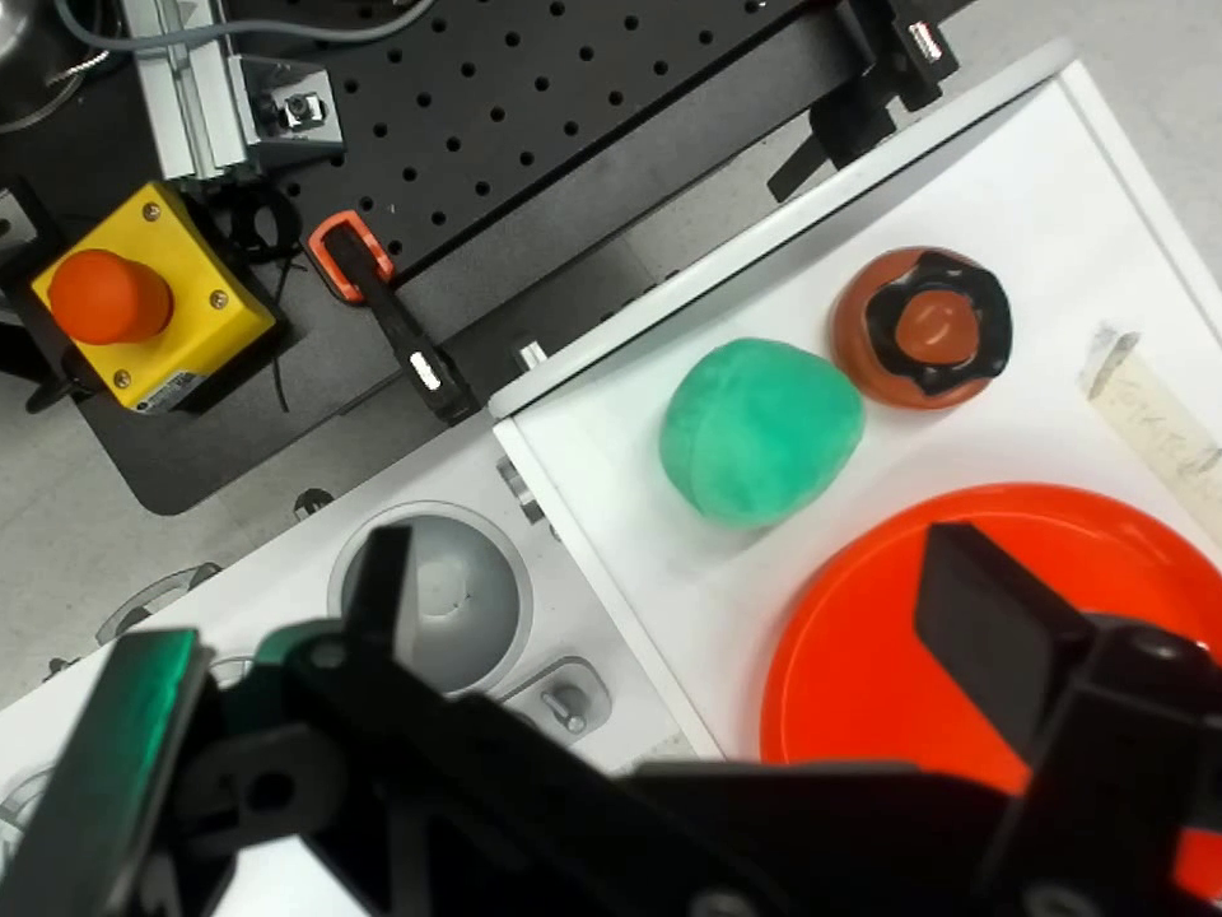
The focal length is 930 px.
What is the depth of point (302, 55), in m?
0.45
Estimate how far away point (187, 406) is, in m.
0.47
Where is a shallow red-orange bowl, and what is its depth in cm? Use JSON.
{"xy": [875, 675], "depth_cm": 35.4}
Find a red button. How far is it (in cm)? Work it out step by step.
Location: (107, 298)
Endpoints: (68, 335), (145, 265)
Size in the image = √((145 − 68)² + (335 − 265)²) = 104 px
Real size ≈ 4.1 cm
Distance = focal length × real size ÷ size in the image = 930 × 4.1 ÷ 104 = 36.7 cm
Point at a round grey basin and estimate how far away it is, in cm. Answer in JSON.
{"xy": [452, 599], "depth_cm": 77.7}
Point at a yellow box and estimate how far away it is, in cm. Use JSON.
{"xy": [194, 336], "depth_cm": 41.1}
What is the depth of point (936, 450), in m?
0.36
